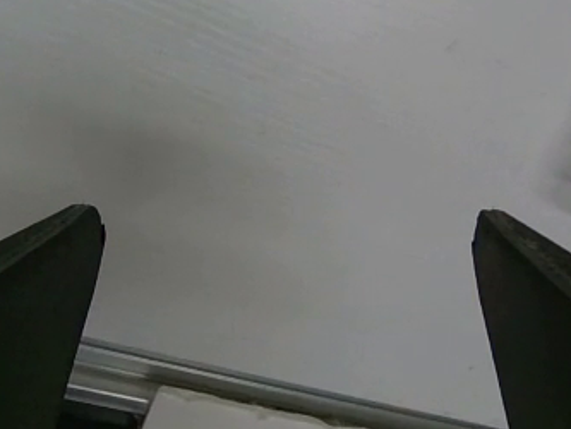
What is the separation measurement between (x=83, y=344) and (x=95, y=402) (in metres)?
0.036

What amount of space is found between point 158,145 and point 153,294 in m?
0.080

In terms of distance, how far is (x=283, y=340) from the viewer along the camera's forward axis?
1.212 ft

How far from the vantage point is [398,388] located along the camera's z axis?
396mm

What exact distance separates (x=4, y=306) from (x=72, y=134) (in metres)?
0.208

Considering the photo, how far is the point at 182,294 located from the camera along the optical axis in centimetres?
34.8

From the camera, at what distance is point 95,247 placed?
152mm

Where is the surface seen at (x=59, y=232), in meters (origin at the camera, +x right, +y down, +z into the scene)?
(-0.043, 0.003, 0.130)

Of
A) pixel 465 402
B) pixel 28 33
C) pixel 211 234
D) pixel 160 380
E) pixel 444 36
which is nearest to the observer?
pixel 28 33

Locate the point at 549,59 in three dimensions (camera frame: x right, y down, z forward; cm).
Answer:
(12.9, -7.6, 31.8)

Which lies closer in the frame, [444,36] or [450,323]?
[444,36]

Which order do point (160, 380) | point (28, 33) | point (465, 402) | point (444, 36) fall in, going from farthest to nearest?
point (465, 402) → point (160, 380) → point (444, 36) → point (28, 33)

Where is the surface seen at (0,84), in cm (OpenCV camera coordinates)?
(-12.3, -5.6, 28.9)

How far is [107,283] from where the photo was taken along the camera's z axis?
33.9 cm

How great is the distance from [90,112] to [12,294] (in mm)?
203

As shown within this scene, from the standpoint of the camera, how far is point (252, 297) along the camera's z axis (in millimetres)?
355

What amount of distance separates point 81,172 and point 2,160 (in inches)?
1.35

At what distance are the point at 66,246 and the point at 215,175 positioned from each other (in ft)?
0.626

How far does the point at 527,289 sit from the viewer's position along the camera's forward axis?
0.115 metres

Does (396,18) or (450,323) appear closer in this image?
(396,18)

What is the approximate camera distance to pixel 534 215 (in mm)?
357

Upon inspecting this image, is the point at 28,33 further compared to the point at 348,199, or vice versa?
the point at 348,199

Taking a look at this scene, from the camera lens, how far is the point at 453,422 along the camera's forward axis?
414 millimetres
